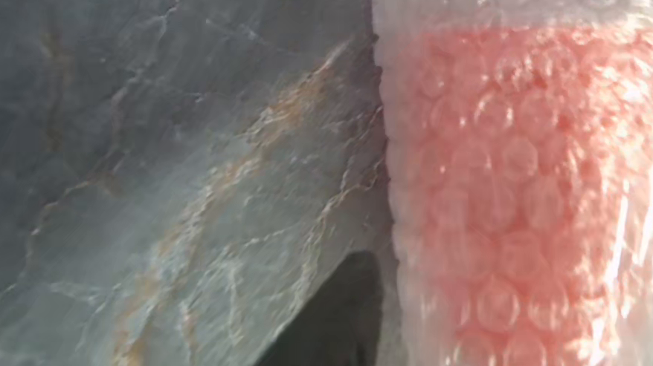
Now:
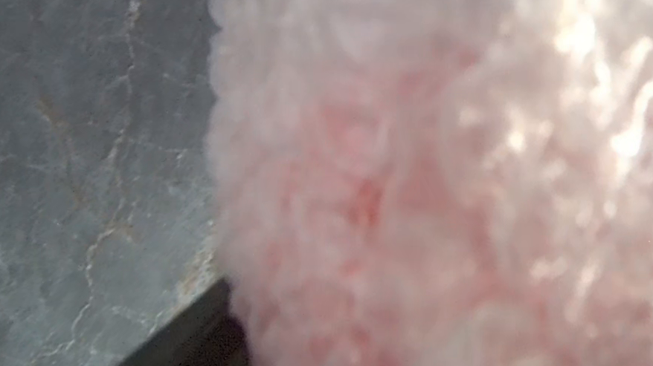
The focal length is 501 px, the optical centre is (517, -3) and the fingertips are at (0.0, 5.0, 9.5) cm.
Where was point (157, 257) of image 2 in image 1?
[136, 213]
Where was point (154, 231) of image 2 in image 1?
[143, 181]
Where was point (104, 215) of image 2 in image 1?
[82, 164]
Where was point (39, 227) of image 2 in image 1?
out of view
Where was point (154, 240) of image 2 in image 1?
[139, 193]
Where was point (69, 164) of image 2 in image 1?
[57, 104]
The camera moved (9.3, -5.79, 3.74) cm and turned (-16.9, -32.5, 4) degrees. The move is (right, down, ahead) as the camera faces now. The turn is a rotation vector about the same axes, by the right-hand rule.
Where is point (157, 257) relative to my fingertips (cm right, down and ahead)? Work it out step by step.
Same point in image 1: (136, 213)
Lens distortion: small
Without the rotation = (136, 213) rotated by (16.9, 32.5, -4) degrees = (495, 37)
Disparity in x = 495 - 157 = 338 px
Pixels from centre = 495 - 517 = -22 px
Depth = (focal length × move right - pixels from centre × move ahead) / disparity = (501 × 9.3 - (-22) × 3.74) / 338 = (4659.3 - (-82.28)) / 338 = 4741.58 / 338 = 14.0 cm
Right of the camera ≈ -10.1 cm
Down from the camera ≈ 6.9 cm
Offset = (right, down, depth) - fingertips = (-10.1, 6.9, 14.0) - (0.0, 5.0, 9.5) = (-10.1, 1.9, 4.5) cm
Would closing now pinch that exact spot? no
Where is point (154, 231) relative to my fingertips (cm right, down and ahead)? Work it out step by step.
Same point in image 1: (143, 181)
Lens distortion: small
Without the rotation = (143, 181) rotated by (16.9, 32.5, -4) degrees = (495, 14)
Disparity in x = 495 - 154 = 341 px
Pixels from centre = 495 - 517 = -22 px
Depth = (focal length × move right - pixels from centre × move ahead) / disparity = (501 × 9.3 - (-22) × 3.74) / 341 = (4659.3 - (-82.28)) / 341 = 4741.58 / 341 = 13.9 cm
Right of the camera ≈ -10.1 cm
Down from the camera ≈ 6.1 cm
Offset = (right, down, depth) - fingertips = (-10.1, 6.1, 13.9) - (0.0, 5.0, 9.5) = (-10.1, 1.1, 4.4) cm
Would closing now pinch that exact spot? no
